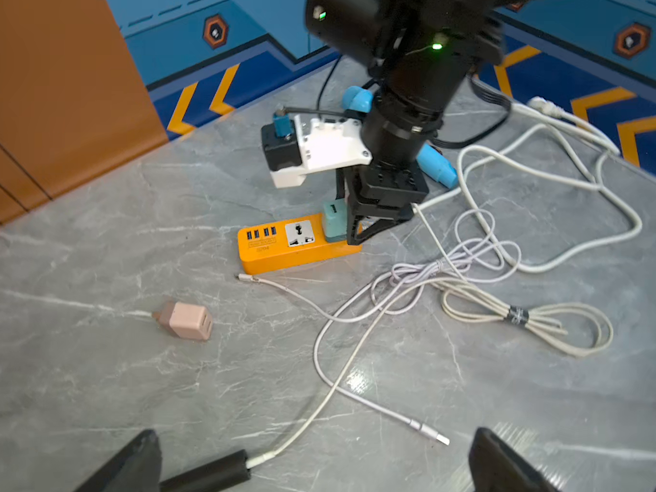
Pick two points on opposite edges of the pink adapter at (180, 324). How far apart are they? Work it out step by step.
True size ≈ 3.7 cm
Opposite edges: (178, 337), (185, 303)
Size in pixels = √((185 - 178)² + (337 - 303)²) = 35 px
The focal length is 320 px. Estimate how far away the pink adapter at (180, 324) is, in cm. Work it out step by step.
Distance from the camera = focal length × true size / size in pixels = 320 × 3.7 / 35 = 33.8 cm
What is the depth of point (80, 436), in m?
0.327
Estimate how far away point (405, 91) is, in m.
0.247
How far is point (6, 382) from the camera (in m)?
0.354
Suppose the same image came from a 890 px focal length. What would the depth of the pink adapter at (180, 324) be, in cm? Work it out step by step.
Distance from the camera = focal length × true size / size in pixels = 890 × 3.7 / 35 = 94.1 cm
